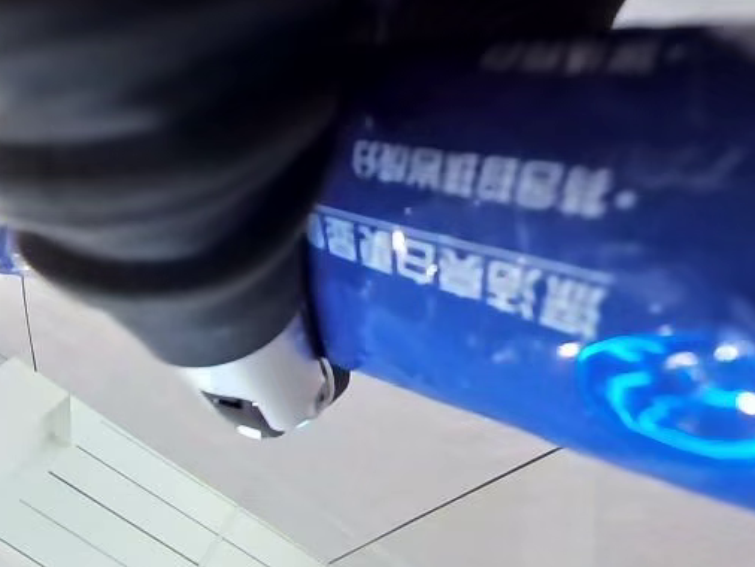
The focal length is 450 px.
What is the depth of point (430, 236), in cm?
6.2
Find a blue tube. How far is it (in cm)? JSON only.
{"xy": [593, 240], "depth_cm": 4.9}
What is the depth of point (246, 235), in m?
0.066
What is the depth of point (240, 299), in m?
0.070
